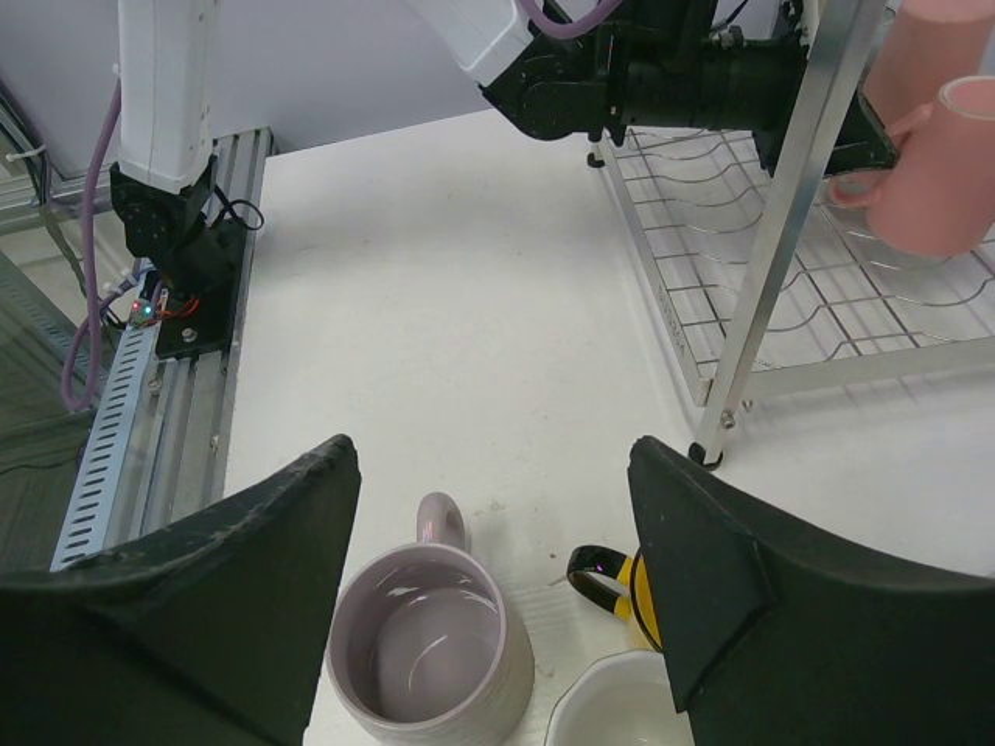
**Left or right: which way does the pink mug at (930, 209) travel to reach the yellow mug at (593, 563) in this shot?**
left

**From the lilac ceramic mug at (429, 648), is the gripper toward the left or right edge of the image?**
right

**Would a 3 cm advance of the gripper push its fingertips past the spot where they're even with the yellow mug at (593, 563)? Return a boolean.**
False

**The pink mug at (930, 209) stays where it is. Does the yellow mug at (593, 563) need to move up or down in the image to get there?**
up

**Up or down: where is the pink mug at (930, 209) in the image relative to the lilac ceramic mug at (429, 648)?**
up

